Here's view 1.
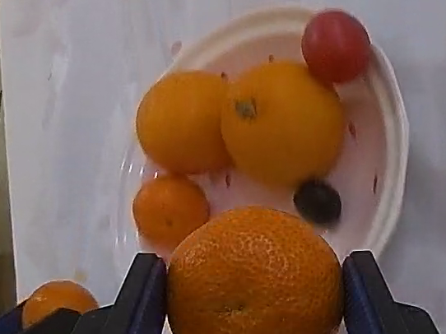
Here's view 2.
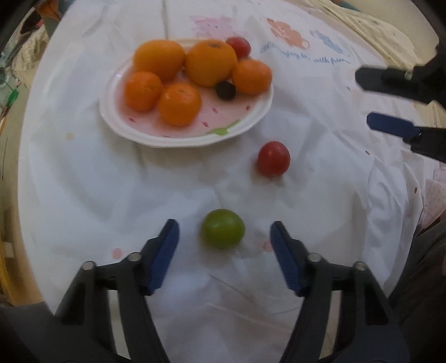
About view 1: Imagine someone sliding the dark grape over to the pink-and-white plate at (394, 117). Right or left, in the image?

Right.

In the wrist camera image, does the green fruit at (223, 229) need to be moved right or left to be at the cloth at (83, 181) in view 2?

Left.

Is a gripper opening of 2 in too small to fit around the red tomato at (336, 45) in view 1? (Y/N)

N.

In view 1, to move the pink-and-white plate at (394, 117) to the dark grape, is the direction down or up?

Down.

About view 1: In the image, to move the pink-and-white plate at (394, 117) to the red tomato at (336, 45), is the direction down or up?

Up.

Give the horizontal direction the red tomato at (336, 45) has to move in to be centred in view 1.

Left.

